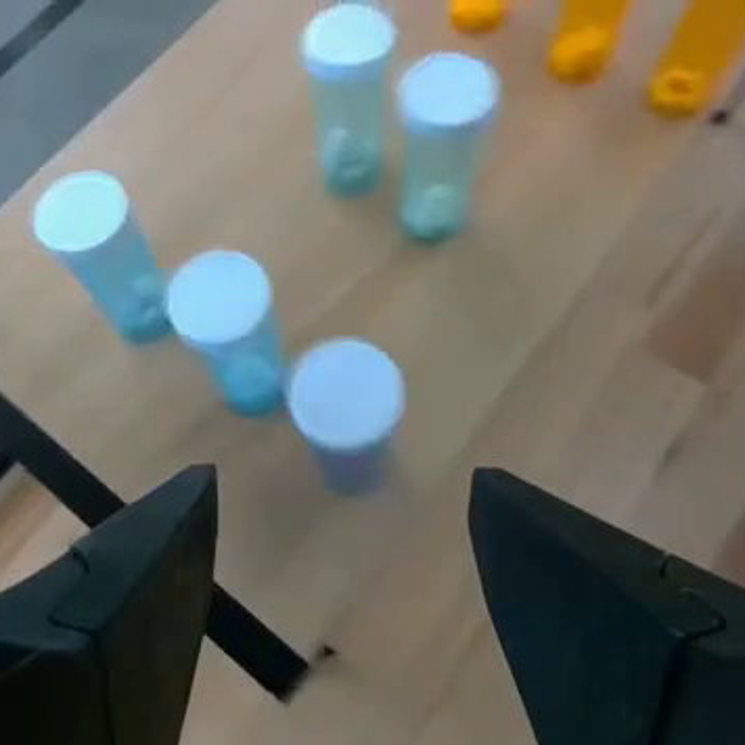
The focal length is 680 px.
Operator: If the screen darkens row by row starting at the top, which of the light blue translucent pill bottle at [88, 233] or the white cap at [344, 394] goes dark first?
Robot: the light blue translucent pill bottle
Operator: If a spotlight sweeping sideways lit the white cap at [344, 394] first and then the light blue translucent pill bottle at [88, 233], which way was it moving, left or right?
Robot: left
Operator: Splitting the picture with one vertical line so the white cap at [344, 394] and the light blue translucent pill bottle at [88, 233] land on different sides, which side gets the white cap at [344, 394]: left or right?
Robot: right
